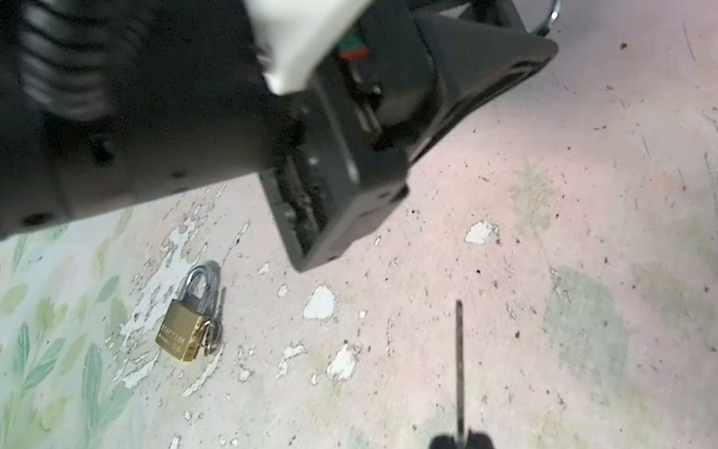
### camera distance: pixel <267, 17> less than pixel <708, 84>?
Yes.

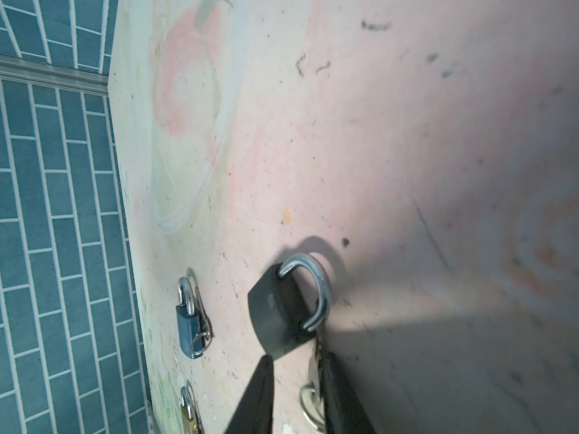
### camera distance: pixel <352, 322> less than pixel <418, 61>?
No.

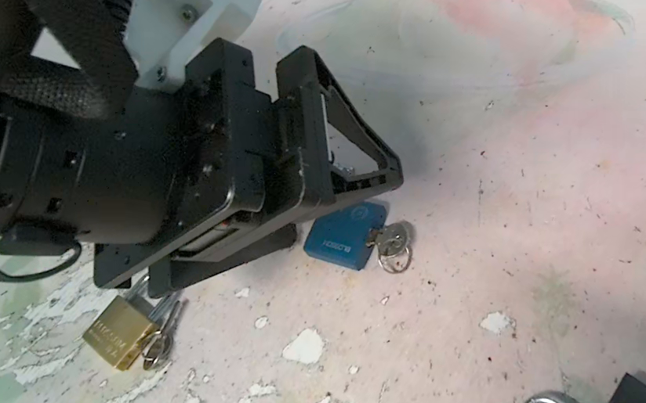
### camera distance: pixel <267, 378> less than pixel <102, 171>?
No.

